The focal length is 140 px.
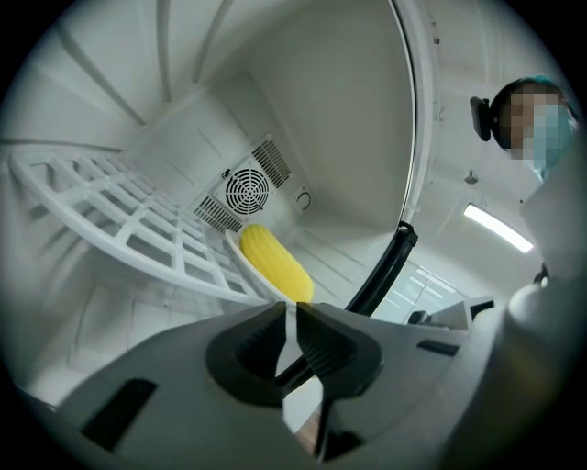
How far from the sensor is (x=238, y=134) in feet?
0.572

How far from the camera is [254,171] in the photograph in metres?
0.218

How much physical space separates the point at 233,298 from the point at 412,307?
309.1 cm

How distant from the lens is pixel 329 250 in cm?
29.3

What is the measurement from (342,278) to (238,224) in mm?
223

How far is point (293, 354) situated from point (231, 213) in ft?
0.931

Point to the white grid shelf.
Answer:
(120, 220)

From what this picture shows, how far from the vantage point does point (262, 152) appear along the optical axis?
0.214m

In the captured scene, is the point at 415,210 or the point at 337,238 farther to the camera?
the point at 415,210

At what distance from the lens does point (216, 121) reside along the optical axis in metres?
0.147

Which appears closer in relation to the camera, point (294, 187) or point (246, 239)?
point (246, 239)

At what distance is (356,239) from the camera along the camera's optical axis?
279 millimetres

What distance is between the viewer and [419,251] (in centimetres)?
214.1

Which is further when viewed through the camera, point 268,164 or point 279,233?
point 279,233

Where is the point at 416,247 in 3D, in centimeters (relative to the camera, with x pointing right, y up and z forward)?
(244.6, -24.4, 218.7)

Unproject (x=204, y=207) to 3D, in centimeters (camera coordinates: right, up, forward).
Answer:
(-13.9, 4.2, 19.3)

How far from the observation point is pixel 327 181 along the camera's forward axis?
0.272 m

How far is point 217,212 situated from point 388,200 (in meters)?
0.285
